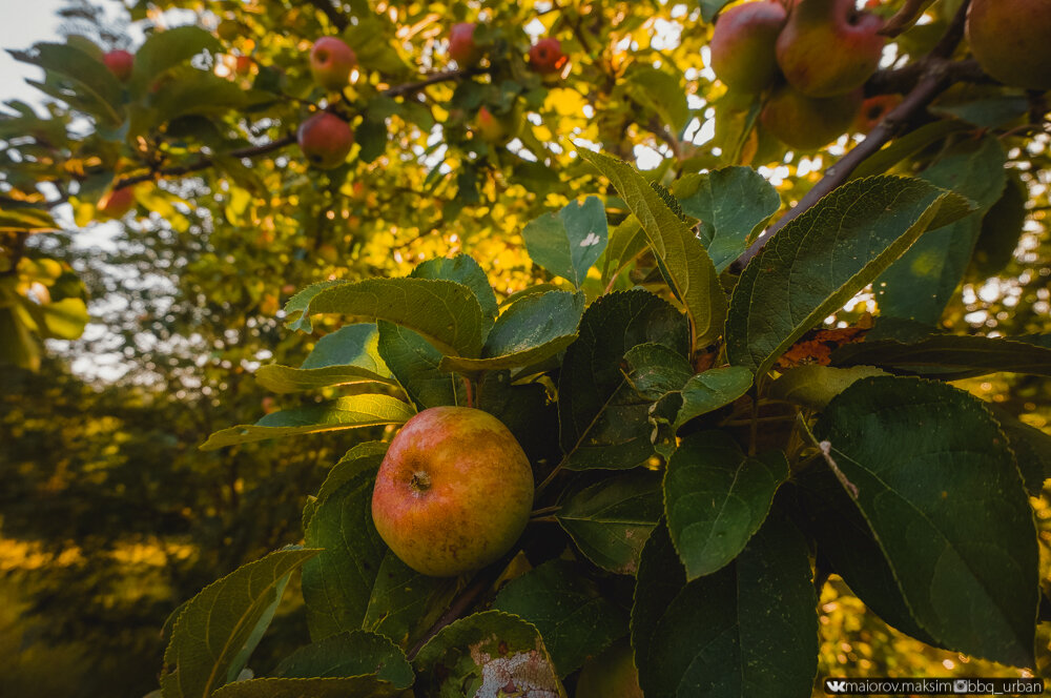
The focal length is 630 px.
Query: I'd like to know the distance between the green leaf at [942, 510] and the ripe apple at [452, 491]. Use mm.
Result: 164 mm
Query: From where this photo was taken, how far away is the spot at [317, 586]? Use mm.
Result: 277 mm
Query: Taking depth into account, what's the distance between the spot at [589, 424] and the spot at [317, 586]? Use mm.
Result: 140 mm
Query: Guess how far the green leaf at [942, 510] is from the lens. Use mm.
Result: 182 mm
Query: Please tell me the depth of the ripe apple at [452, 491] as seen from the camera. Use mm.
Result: 248 mm
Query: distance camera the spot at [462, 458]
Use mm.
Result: 249 mm
